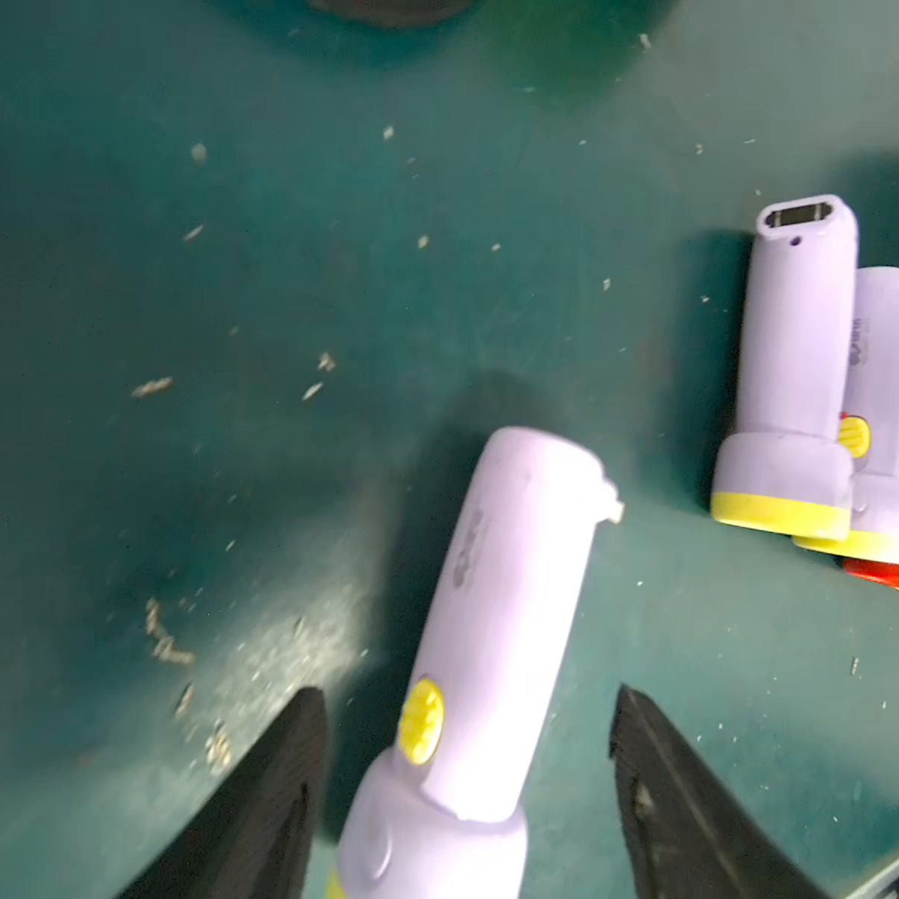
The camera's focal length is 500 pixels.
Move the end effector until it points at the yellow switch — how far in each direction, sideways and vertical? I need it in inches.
Left: 0.5 inches; down: 1.0 inches.
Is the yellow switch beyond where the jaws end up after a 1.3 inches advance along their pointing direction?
No.
